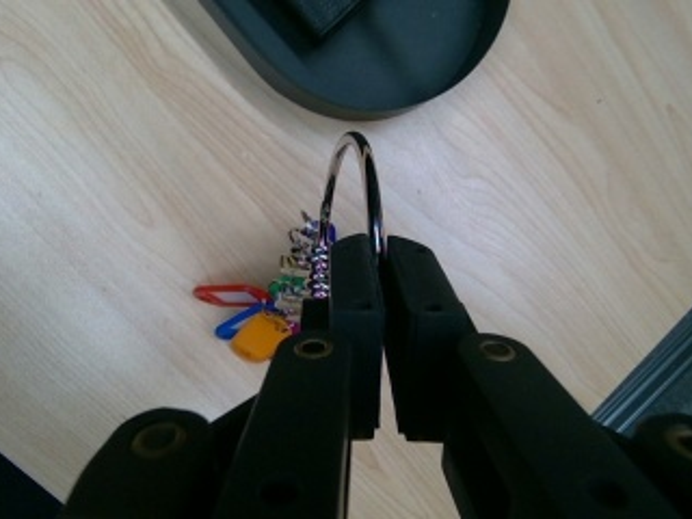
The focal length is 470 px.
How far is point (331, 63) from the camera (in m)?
0.255
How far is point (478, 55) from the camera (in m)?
0.248
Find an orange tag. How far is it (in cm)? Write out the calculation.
Pixel: (267, 329)
Endpoints: (243, 356), (279, 316)
Apparent span = √((279 − 243)² + (356 − 316)²) = 54 px
Real span ≈ 2.9 cm
Distance from the camera = focal length × real span ÷ apparent span = 470 × 2.9 ÷ 54 = 25.2 cm
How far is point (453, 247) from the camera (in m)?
0.283
